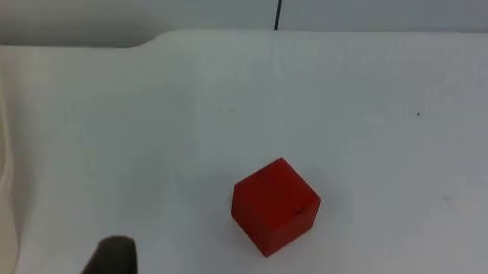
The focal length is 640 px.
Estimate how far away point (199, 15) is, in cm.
70.0
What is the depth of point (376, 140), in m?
0.615
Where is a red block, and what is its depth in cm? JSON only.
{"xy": [274, 206], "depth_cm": 51.1}
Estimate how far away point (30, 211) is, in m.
0.572
